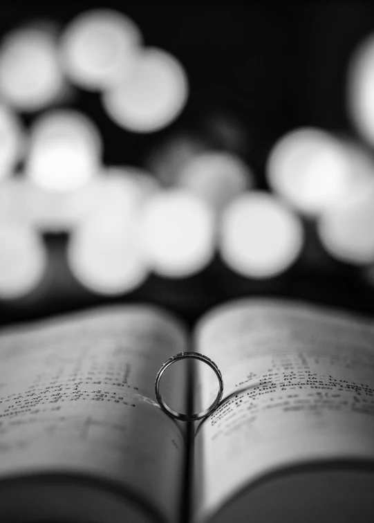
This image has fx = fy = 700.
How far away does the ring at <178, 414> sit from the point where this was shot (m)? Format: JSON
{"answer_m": 0.215}
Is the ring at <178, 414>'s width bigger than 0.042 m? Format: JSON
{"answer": false}
